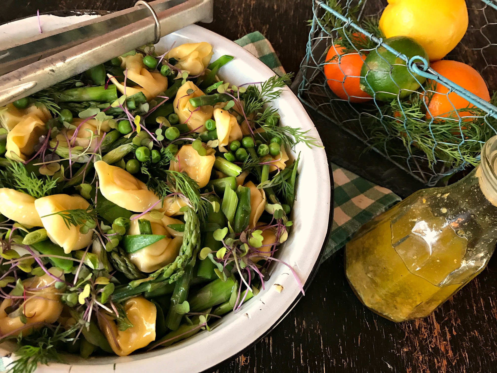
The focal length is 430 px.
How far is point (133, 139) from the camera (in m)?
0.291
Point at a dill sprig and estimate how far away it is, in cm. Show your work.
Position in the image: (291, 136)
Edge pixels: (261, 126), (321, 145)
Size in the image = √((321 - 261)² + (145 - 126)²) = 63 px
True size ≈ 4.8 cm
Depth = focal length · true size / size in the image = 430 · 4.8 / 63 = 32.8 cm
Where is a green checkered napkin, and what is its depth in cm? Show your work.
Position in the image: (346, 182)
Edge pixels: (252, 33), (363, 222)
Size in the image = √((363 - 252)² + (222 - 33)²) = 219 px
True size ≈ 21.1 cm
Depth = focal length · true size / size in the image = 430 · 21.1 / 219 = 41.4 cm
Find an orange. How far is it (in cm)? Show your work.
Position in the image: (453, 98)
Edge pixels: (430, 118), (470, 66)
Size in the image = √((470 - 430)² + (118 - 66)²) = 66 px
True size ≈ 5.5 cm
Depth = focal length · true size / size in the image = 430 · 5.5 / 66 = 35.8 cm
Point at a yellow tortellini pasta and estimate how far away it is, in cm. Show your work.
Position in the image: (124, 188)
Edge pixels: (95, 168), (157, 208)
Size in the image = √((157 - 95)² + (208 - 168)²) = 74 px
True size ≈ 4.8 cm
Depth = focal length · true size / size in the image = 430 · 4.8 / 74 = 27.9 cm
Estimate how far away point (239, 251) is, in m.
0.284
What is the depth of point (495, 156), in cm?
26.8
